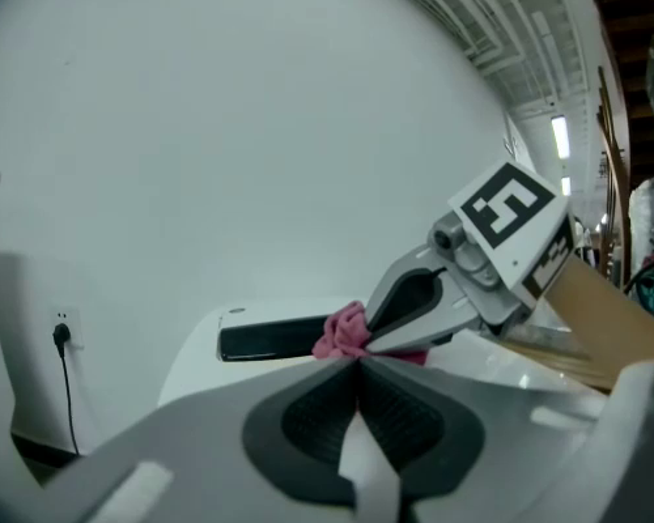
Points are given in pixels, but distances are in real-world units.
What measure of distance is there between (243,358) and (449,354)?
0.779 ft

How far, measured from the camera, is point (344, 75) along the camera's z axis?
485mm

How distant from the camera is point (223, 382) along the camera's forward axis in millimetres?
145

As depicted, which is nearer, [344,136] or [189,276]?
[189,276]

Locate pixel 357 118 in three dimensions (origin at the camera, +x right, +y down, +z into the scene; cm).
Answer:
(8.2, -43.1, 50.9)

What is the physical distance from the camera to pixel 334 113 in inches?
18.65

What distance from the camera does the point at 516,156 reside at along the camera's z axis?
144.0 centimetres

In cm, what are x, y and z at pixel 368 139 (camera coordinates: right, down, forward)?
(11.6, -36.9, 52.6)

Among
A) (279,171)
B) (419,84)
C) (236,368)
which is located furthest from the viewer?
(419,84)

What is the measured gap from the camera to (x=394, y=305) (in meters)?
0.176

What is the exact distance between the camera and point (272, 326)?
8.71 inches

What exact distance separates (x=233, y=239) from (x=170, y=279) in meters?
0.146

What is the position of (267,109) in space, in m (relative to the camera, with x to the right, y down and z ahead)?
(-0.152, -0.362, 0.399)

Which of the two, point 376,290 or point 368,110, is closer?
point 376,290

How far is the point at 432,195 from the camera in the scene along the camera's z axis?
0.664 meters

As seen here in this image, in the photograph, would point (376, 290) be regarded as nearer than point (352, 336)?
No

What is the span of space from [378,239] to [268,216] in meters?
0.305

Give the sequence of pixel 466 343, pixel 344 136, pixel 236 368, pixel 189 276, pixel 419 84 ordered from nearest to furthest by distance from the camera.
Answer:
1. pixel 236 368
2. pixel 466 343
3. pixel 189 276
4. pixel 344 136
5. pixel 419 84

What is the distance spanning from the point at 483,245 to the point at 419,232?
57.7 cm

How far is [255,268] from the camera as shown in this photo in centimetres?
40.6

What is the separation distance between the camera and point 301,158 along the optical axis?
442mm

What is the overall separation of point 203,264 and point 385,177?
0.531 meters

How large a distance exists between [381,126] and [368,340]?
2.142ft
